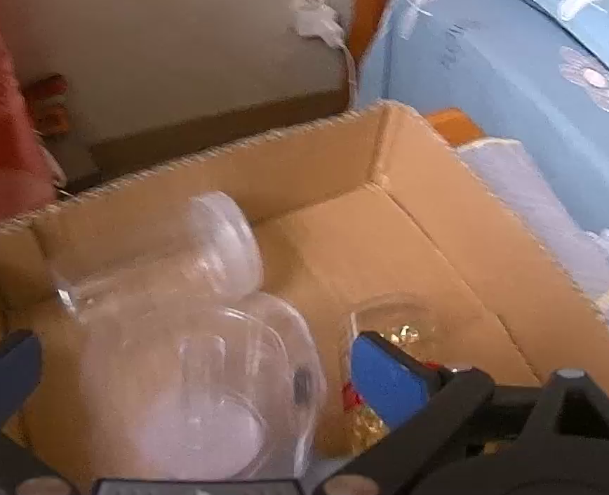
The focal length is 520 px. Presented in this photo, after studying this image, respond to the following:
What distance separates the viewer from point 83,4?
2.540 ft

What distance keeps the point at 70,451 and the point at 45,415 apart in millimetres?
22

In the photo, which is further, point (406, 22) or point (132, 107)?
point (132, 107)

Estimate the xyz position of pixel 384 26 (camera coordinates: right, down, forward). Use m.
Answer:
(0.155, -0.388, 0.878)

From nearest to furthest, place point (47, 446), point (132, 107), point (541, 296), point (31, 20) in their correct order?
point (47, 446) → point (541, 296) → point (31, 20) → point (132, 107)

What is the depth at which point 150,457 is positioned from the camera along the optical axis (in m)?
0.211

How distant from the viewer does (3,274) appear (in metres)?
0.223

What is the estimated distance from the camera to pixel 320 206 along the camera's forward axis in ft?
1.040

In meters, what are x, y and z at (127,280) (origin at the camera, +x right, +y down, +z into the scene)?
(-0.092, 0.018, 0.265)

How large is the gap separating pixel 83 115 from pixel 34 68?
14.8 cm

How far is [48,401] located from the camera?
216 millimetres

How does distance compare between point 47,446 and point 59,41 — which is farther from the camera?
point 59,41

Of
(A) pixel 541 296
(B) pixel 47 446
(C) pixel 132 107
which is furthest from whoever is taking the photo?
(C) pixel 132 107

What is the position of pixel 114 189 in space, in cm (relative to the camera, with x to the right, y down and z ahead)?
(-8.6, -2.6, 22.9)

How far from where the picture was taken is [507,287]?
0.847ft

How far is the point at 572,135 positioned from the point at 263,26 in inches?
25.51

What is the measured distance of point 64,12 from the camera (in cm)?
76.4

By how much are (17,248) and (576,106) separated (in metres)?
0.720

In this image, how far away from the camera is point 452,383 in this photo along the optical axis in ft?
0.323

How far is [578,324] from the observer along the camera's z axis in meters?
0.219

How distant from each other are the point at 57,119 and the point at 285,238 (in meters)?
0.680

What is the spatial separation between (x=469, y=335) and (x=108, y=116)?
35.25 inches

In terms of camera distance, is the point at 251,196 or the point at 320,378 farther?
the point at 251,196
